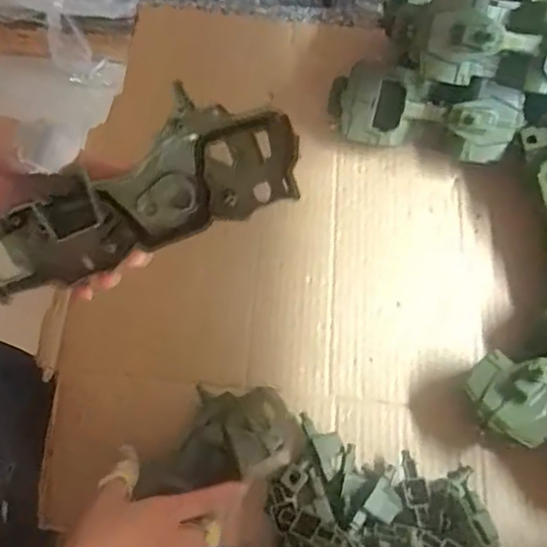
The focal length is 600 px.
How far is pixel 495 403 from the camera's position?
49.6 cm

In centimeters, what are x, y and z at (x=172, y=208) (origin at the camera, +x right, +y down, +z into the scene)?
(-5.8, -3.7, 34.1)

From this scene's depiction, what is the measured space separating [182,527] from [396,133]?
0.430m

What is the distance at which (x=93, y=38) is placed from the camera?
154.3 cm

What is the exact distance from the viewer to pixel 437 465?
52.1cm

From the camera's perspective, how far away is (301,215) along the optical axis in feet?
2.068

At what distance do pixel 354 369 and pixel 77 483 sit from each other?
263 millimetres

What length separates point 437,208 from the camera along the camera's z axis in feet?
2.099

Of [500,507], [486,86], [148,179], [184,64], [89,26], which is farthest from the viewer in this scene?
[89,26]

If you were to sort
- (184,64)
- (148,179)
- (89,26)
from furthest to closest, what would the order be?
(89,26) → (184,64) → (148,179)

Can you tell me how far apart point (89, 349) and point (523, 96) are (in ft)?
1.573

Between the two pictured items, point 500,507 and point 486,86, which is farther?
point 486,86

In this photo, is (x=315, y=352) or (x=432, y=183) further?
(x=432, y=183)

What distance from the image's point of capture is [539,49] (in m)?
0.562

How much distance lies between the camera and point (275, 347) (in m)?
0.558

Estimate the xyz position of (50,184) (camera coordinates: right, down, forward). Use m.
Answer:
(-0.135, -0.054, 0.357)

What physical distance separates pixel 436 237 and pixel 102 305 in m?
0.341

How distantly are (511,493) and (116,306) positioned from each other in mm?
388

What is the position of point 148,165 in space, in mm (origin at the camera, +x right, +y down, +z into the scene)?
(-70, -60, 335)

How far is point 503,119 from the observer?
2.001 ft

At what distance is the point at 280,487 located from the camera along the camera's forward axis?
481 millimetres

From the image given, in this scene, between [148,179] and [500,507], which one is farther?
[500,507]

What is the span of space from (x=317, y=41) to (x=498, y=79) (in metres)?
0.218
